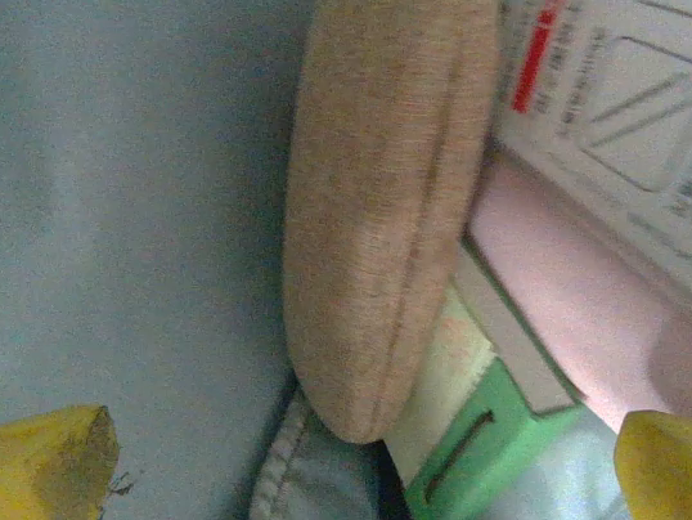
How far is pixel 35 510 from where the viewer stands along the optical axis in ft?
0.246

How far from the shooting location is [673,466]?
77 mm

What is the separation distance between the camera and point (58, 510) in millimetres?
80

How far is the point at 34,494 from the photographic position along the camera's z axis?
0.074 meters

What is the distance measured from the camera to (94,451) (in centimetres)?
9.0

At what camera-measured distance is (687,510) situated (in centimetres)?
7.4

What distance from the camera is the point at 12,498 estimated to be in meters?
0.070

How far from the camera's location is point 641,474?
8.6cm
